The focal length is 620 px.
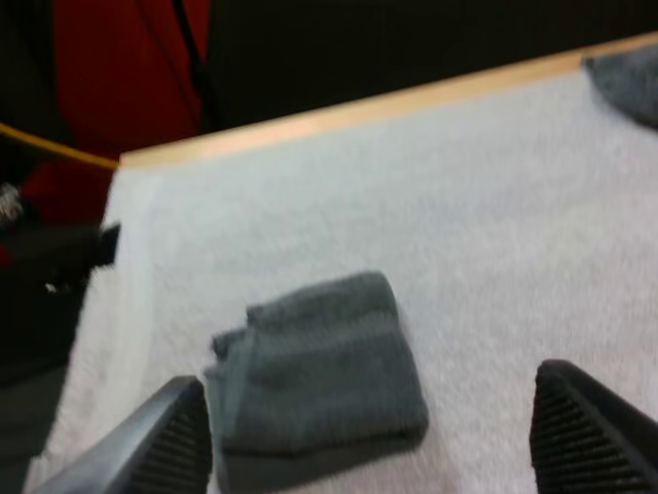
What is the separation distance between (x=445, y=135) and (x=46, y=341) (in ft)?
1.638

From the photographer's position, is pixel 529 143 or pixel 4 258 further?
pixel 4 258

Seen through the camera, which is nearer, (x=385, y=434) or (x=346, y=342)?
(x=385, y=434)

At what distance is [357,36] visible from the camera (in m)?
1.168

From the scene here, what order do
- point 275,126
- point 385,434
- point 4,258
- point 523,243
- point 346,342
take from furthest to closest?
point 4,258 → point 275,126 → point 523,243 → point 346,342 → point 385,434

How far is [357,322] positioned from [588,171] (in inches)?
11.33

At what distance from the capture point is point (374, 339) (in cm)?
46.4

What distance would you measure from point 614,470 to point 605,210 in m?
0.525

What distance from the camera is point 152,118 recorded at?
51.34 inches

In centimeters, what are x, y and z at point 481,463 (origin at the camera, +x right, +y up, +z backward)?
(8.8, -13.0, -40.0)

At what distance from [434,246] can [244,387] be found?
0.713 ft

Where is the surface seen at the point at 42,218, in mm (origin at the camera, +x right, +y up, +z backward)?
(-612, 81, -1289)

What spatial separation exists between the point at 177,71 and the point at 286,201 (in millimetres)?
719

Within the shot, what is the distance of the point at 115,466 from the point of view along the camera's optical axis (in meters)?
0.075

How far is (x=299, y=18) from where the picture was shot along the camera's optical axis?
1.156 meters

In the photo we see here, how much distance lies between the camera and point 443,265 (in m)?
0.542

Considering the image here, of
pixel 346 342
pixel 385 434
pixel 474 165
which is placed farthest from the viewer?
pixel 474 165

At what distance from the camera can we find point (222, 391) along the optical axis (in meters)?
0.460

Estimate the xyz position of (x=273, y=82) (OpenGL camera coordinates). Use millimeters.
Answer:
(-134, 346, -1236)

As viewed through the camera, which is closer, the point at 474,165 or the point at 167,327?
the point at 167,327

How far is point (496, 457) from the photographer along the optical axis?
0.401 meters

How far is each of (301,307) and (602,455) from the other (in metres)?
0.430

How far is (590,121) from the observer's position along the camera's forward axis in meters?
0.665
